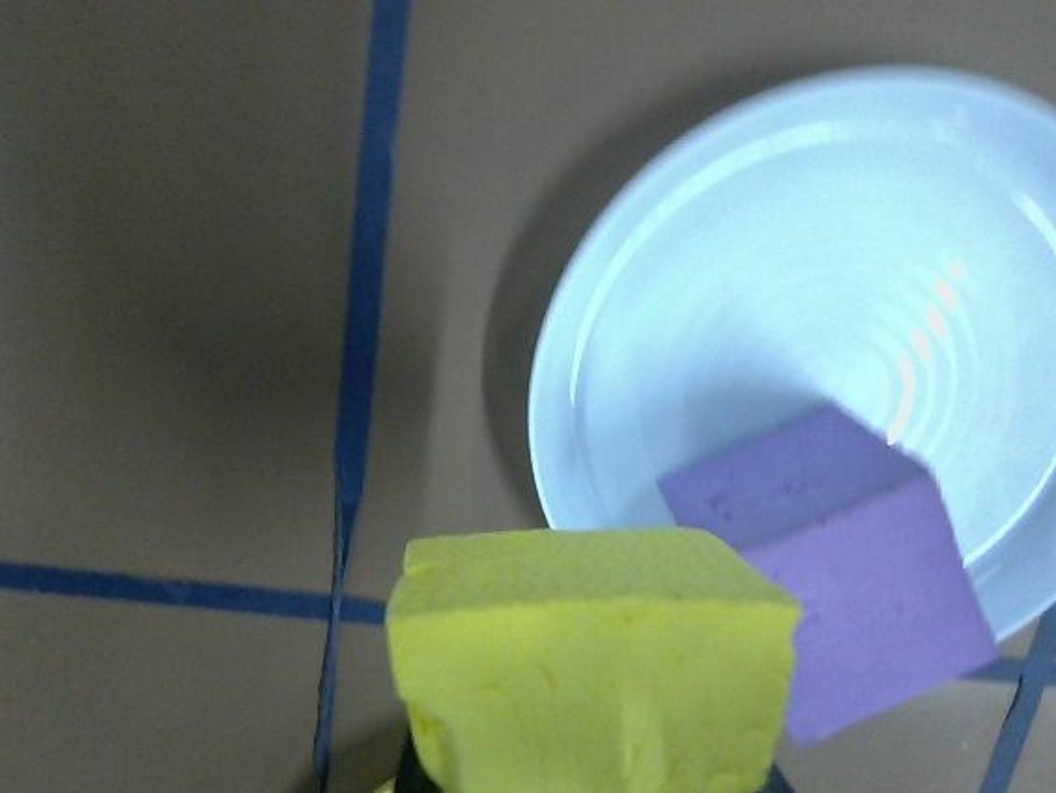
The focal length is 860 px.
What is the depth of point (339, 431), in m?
0.264
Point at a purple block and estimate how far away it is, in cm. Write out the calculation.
Location: (836, 562)
Opposite edges: (771, 428), (897, 702)
Apparent size = √((897 - 771)² + (702 - 428)²) = 302 px
True size ≈ 8.3 cm
Depth = focal length × true size / apparent size = 860 × 8.3 / 302 = 23.6 cm
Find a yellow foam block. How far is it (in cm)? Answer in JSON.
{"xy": [593, 711], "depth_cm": 12.5}
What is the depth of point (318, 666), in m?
0.291
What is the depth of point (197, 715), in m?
0.295
